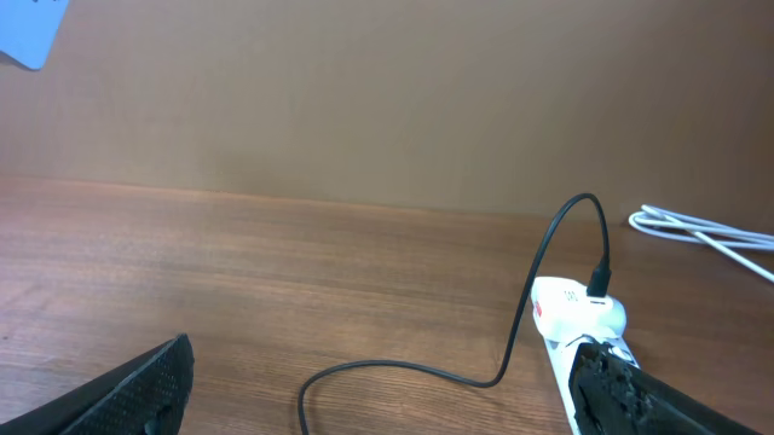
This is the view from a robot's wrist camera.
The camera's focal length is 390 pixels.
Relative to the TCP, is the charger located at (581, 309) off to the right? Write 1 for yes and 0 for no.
1
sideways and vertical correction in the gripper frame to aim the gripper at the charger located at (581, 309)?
right 0.166 m, down 0.138 m
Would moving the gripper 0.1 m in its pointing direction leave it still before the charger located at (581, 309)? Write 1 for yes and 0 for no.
1
